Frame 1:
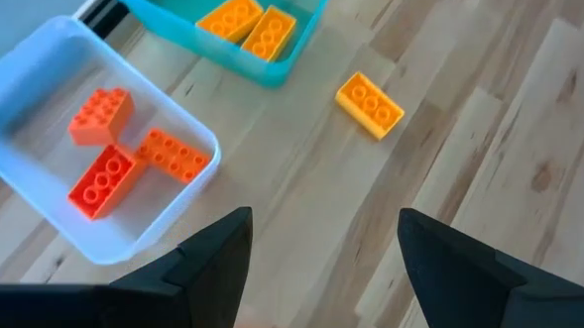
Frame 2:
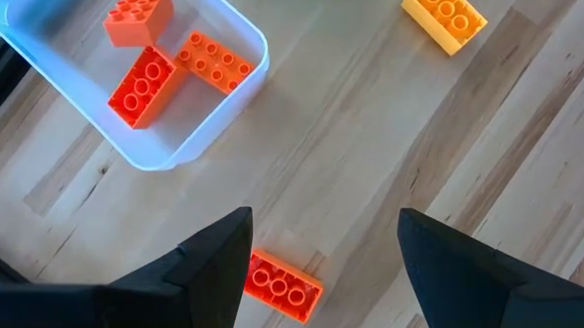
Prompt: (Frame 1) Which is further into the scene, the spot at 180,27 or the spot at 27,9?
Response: the spot at 27,9

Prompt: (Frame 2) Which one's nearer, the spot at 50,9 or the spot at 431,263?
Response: the spot at 431,263

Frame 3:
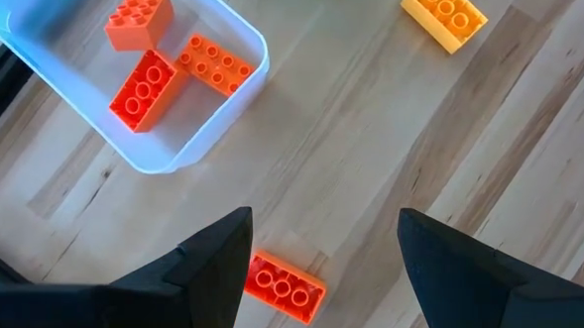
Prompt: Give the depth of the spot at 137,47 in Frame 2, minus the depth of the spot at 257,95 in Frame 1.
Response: -0.045 m

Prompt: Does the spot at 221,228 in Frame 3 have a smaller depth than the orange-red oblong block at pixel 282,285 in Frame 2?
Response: yes

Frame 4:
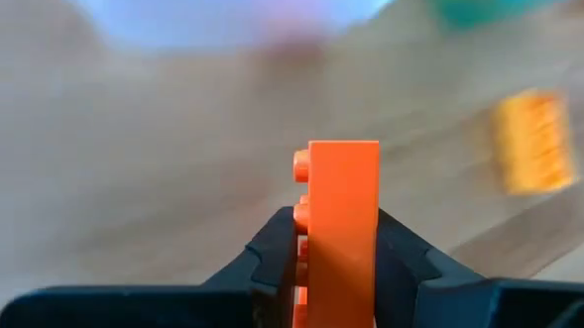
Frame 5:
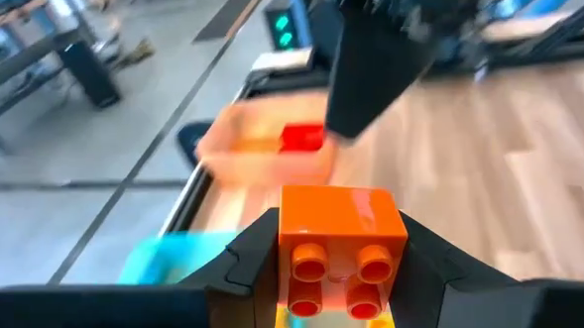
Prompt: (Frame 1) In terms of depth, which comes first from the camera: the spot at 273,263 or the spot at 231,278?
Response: the spot at 231,278

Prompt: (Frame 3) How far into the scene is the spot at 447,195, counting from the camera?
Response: 0.273 m

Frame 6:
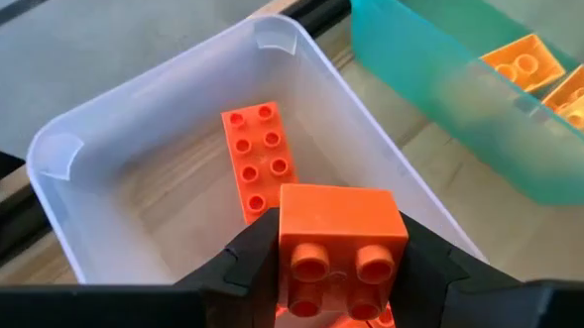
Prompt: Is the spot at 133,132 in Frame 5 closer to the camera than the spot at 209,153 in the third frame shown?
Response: no

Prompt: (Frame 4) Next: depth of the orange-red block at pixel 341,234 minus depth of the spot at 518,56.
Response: -0.155 m

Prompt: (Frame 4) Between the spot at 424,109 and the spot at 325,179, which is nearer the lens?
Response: the spot at 325,179

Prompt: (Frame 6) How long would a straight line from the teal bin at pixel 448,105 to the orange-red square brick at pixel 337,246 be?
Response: 0.139 m

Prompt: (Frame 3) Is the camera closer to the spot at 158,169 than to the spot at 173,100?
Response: yes

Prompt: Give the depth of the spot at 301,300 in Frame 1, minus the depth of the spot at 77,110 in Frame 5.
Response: -2.944 m

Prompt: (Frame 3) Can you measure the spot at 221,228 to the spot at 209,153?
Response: 0.209 m

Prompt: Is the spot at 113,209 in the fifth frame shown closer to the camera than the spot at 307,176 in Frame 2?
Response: no

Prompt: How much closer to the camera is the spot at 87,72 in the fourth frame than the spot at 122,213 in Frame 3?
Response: 0.148 m

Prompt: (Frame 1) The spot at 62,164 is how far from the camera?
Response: 0.311 m

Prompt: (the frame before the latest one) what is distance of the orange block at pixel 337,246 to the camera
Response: 0.080 m

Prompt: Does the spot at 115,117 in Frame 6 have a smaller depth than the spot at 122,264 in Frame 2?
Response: yes

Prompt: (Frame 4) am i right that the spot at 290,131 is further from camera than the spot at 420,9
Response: no

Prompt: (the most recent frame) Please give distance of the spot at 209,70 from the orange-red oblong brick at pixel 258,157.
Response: 0.050 m

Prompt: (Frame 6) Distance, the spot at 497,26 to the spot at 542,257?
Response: 0.161 m

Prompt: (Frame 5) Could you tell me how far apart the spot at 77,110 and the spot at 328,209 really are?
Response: 3.852 m

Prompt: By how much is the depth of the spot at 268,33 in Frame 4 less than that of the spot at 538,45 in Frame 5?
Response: 0.331 m

